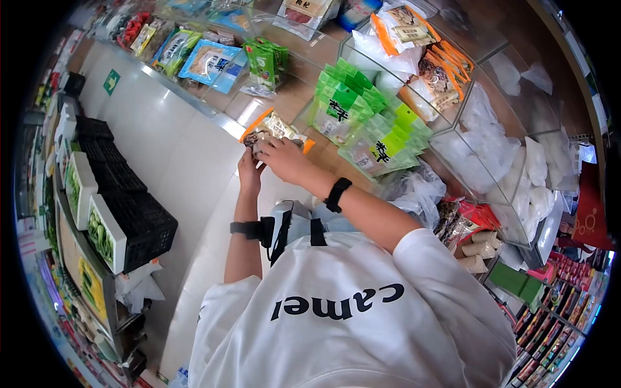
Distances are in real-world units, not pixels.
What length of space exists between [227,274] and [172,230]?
1334 millimetres

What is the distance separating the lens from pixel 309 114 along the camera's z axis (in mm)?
575

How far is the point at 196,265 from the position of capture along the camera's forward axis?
1.376 metres

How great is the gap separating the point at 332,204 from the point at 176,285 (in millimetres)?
1899

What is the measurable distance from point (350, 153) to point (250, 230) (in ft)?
1.296

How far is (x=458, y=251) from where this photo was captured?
2.184 feet

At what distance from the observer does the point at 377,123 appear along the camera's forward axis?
1.378ft

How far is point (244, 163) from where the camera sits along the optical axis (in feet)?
1.382

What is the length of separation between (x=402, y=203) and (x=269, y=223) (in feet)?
1.164

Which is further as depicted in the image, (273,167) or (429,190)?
(429,190)

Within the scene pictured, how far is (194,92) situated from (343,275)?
0.817 m

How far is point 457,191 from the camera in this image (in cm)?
59.7

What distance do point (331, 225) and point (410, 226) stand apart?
302 millimetres

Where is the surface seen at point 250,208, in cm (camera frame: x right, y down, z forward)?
(-13.7, 3.4, 39.5)

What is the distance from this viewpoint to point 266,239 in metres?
0.423

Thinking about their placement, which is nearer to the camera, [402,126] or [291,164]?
[291,164]

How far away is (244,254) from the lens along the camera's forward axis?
0.356 meters

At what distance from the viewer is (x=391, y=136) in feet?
1.380

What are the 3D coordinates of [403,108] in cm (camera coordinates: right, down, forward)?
(20.2, -19.6, 40.4)

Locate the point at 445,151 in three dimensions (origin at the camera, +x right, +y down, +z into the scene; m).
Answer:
(0.353, -0.111, 0.457)
